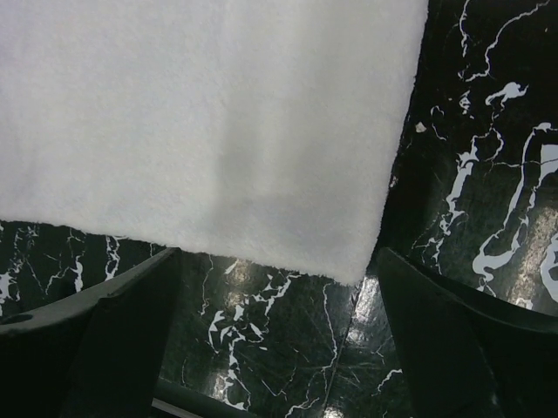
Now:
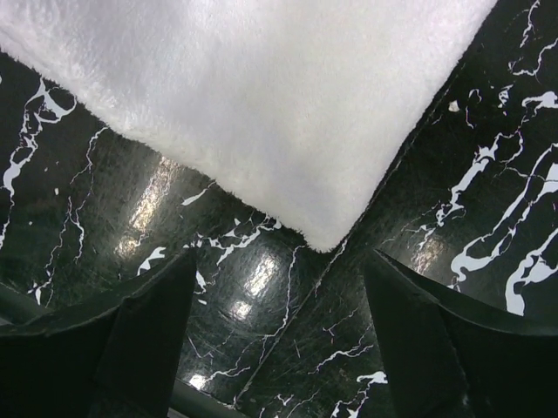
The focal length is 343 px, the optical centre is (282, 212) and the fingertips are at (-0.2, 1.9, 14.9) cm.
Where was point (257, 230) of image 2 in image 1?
[288, 279]
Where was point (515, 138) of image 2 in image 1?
[492, 135]
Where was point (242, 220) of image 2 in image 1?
[274, 274]
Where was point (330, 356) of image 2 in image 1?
[386, 376]
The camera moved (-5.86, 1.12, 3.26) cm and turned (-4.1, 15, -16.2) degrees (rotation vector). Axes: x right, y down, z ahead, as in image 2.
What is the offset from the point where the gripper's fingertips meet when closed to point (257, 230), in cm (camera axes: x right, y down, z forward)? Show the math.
In image 1: (288, 279)
Lens distortion: small
Without the rotation = (288, 279) rotated by (4.1, -15, 16.2) degrees = (182, 242)
Shift in x = 182 - 257 = -75 px
Pixels from centre = 182 - 282 = -100 px
Depth = (focal length × move right - pixels from centre × move ahead) / shift = (343 × (-5.86) - (-100) × 3.26) / (-75) = (-2009.98 - (-326)) / (-75) = -1683.98 / (-75) = 22.5 cm
Right of the camera = (x - centre x) × depth / focal length = (257 - 282) × 22.5 / 343 = -1.6 cm
Down from the camera = (y - centre y) × depth / focal length = (230 - 212) × 22.5 / 343 = 1.2 cm
From the fingertips = (right, down, depth) - fingertips = (-1.6, 1.2, 22.5) - (-0.2, 1.9, 14.9) = (-1.4, -0.7, 7.6) cm
Between the fingers? no
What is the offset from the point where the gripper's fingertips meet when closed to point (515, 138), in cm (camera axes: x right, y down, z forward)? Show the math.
In image 1: (492, 135)
Lens distortion: small
Without the rotation = (492, 135) rotated by (4.1, -15, 16.2) degrees = (400, 163)
Shift in x = 400 - 515 = -115 px
Pixels from centre = 400 - 282 = 118 px
Depth = (focal length × move right - pixels from centre × move ahead) / shift = (343 × (-5.86) - 118 × 3.26) / (-115) = (-2009.98 - 384.68) / (-115) = -2394.66 / (-115) = 20.8 cm
Right of the camera ≈ 14.3 cm
Down from the camera ≈ -4.6 cm
From the fingertips = (right, down, depth) - fingertips = (14.3, -4.6, 20.8) - (-0.2, 1.9, 14.9) = (14.5, -6.5, 5.9) cm
Between the fingers? no
